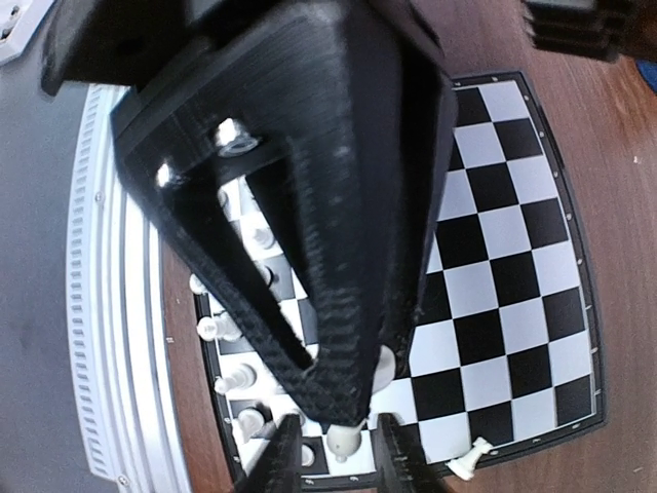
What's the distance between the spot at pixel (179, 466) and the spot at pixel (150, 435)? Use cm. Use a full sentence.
The distance of the spot at pixel (179, 466) from the spot at pixel (150, 435) is about 4 centimeters.
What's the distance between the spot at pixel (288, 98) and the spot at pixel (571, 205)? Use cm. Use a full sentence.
The distance of the spot at pixel (288, 98) from the spot at pixel (571, 205) is about 24 centimeters.
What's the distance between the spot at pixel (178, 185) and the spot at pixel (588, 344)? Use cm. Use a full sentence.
The distance of the spot at pixel (178, 185) from the spot at pixel (588, 344) is about 25 centimeters.
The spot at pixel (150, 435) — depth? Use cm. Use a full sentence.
In camera coordinates, the spot at pixel (150, 435) has a depth of 24 centimeters.
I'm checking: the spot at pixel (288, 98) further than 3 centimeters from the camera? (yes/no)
yes
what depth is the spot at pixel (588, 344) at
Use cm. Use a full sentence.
The z-distance from the camera to the spot at pixel (588, 344) is 19 centimeters.
